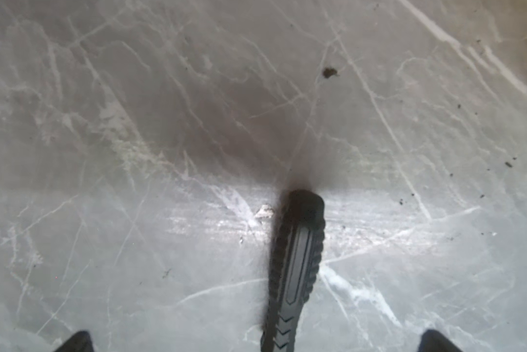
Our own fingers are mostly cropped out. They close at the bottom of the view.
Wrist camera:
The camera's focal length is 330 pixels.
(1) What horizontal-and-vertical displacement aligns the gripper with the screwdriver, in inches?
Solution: right by 0.6, then up by 0.2
